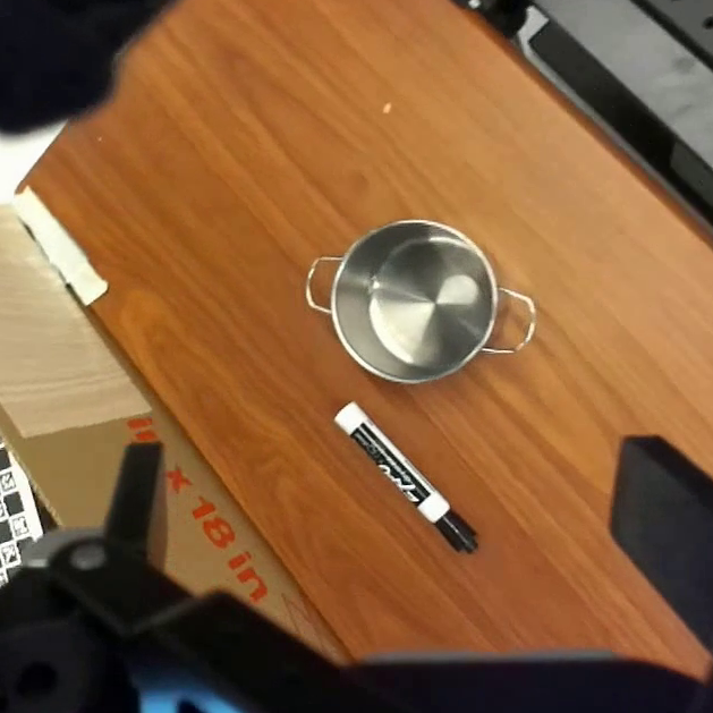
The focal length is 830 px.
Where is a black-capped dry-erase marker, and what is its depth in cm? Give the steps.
Pixel: (406, 476)
Endpoints: (341, 408), (474, 551)
Apparent size = √((474 - 341)² + (551 - 408)²) = 195 px
Real size ≈ 12.7 cm
Distance from the camera = focal length × real size / apparent size = 830 × 12.7 / 195 = 54.1 cm
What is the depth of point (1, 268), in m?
0.641
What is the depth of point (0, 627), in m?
0.105
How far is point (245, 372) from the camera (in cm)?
61.8
